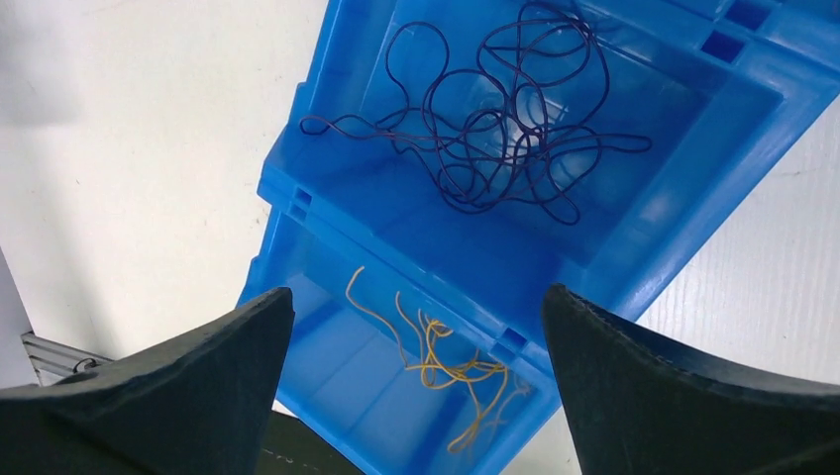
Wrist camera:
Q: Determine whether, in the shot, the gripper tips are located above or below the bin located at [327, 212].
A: below
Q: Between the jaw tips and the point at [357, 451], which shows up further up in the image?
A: the jaw tips
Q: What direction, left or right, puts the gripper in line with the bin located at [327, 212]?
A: left
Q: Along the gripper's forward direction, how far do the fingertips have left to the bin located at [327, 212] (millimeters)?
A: 82
